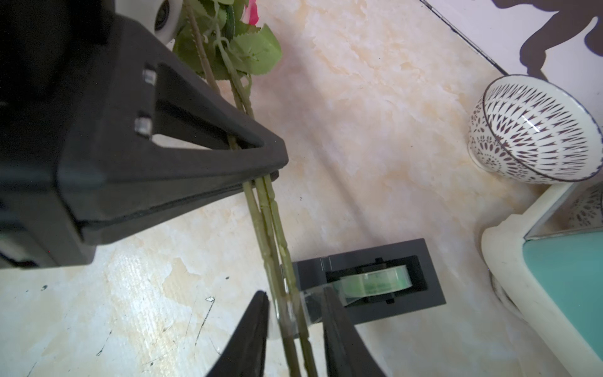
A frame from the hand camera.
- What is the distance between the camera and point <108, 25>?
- Estimated at 6.7 centimeters.
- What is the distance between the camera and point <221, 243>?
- Estimated at 20.7 centimeters.
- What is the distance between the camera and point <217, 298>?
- Estimated at 19.0 centimeters.
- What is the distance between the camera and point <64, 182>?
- Estimated at 4.6 centimeters.
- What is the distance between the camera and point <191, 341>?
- Estimated at 17.8 centimeters.
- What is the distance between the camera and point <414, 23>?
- Estimated at 33.5 centimeters.
